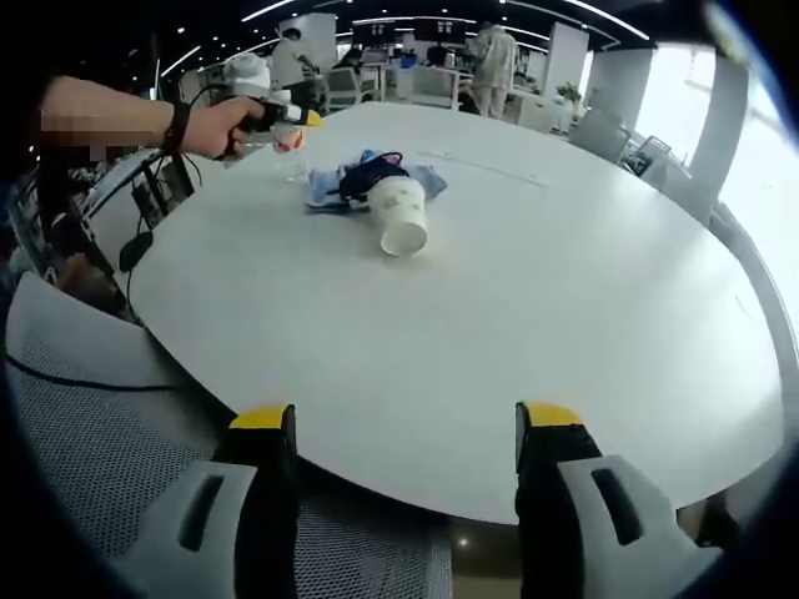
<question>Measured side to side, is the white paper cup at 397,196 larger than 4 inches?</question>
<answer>no</answer>
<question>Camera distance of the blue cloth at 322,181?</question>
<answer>Depth: 15.2 inches.</answer>
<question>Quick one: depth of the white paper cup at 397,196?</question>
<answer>Maybe 11.1 inches.</answer>
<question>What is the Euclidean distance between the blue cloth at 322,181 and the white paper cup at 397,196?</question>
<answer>Looks like 7.0 inches.</answer>
